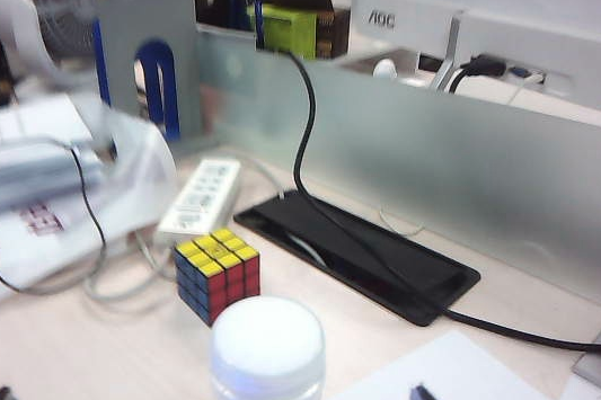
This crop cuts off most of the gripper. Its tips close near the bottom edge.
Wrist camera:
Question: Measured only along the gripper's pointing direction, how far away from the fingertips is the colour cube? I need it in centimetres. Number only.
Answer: 28.4

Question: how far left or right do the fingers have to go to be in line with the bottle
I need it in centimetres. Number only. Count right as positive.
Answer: 1.0

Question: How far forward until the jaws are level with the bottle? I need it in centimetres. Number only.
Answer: 5.8

